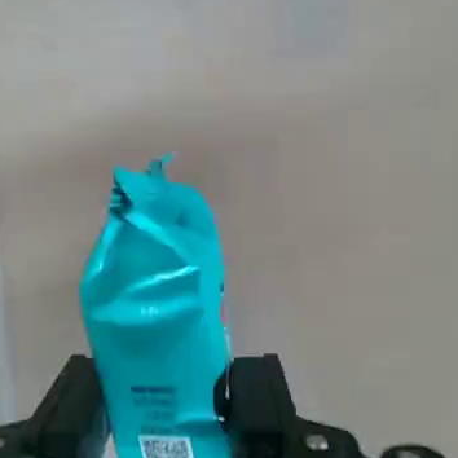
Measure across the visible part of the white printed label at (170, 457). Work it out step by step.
Actual span ~ 1.3 cm
Edge pixels: (142, 457), (193, 457)
Span in pixels = 193 - 142 = 51 px
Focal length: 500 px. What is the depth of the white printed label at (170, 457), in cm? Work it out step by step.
Distance from the camera = focal length * actual span / span in pixels = 500 * 1.3 / 51 = 12.7 cm
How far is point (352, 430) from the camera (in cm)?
33.1
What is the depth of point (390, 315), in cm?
31.4
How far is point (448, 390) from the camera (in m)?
0.335
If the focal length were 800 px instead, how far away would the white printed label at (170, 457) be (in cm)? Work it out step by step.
Distance from the camera = focal length * actual span / span in pixels = 800 * 1.3 / 51 = 20.4 cm
